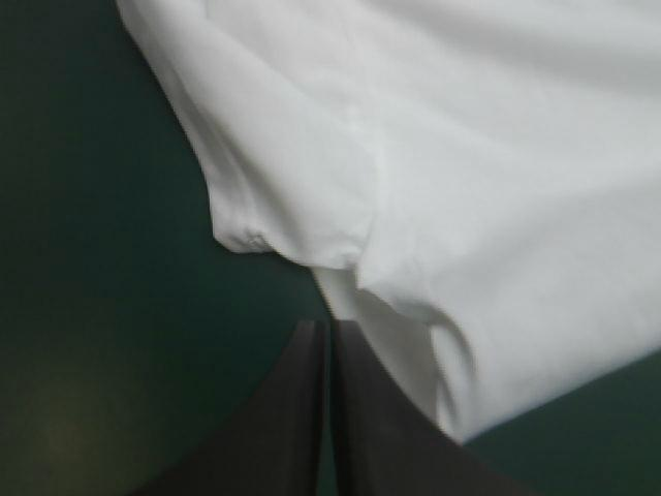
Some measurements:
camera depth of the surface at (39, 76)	25 cm
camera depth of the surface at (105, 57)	25 cm
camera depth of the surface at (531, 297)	23 cm
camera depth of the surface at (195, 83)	23 cm
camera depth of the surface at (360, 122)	25 cm
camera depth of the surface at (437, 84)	26 cm
